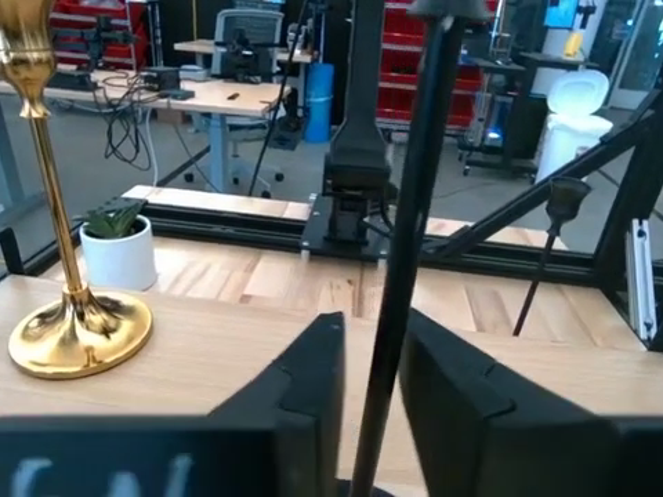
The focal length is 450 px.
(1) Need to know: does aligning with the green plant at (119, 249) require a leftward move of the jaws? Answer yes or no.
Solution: yes
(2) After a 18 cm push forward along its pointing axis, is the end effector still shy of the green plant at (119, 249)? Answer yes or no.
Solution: yes
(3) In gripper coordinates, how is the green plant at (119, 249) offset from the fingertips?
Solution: left: 24.3 cm / down: 10.7 cm / forward: 36.0 cm
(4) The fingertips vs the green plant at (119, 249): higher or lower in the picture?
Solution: lower
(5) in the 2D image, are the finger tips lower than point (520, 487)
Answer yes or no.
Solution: no
